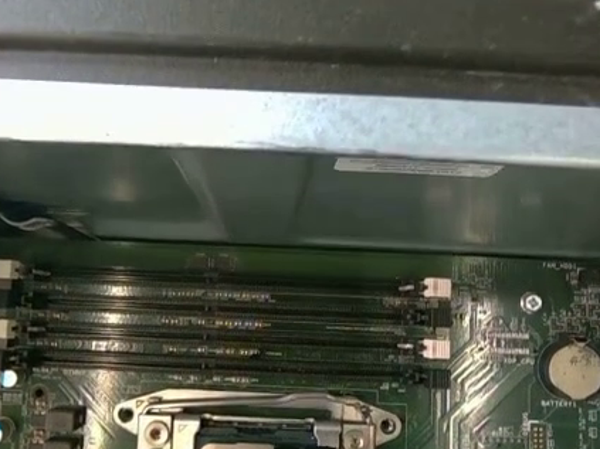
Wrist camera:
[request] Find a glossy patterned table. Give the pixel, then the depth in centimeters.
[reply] not found
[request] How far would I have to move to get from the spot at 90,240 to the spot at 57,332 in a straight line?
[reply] 3.5 centimetres
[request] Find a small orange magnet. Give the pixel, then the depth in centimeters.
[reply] not in the image
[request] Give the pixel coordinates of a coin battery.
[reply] 572,366
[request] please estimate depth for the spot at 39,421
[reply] 19.2 centimetres
